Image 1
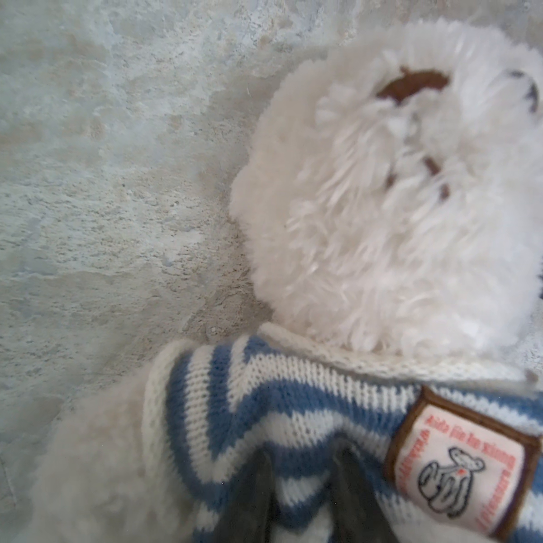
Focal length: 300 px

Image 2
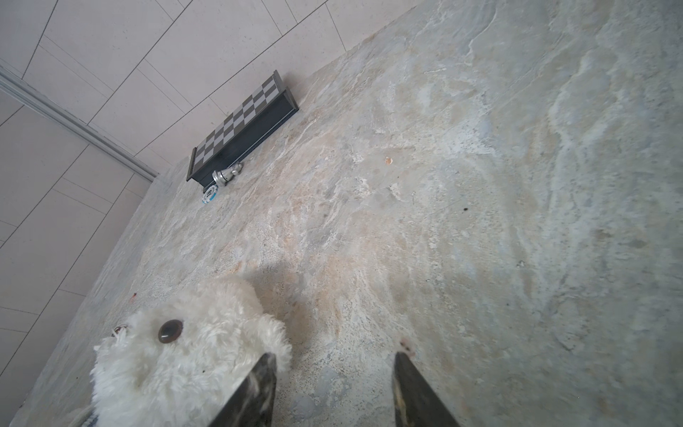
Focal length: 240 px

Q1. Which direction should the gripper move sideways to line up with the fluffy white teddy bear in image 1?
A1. right

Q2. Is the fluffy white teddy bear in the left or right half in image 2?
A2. left

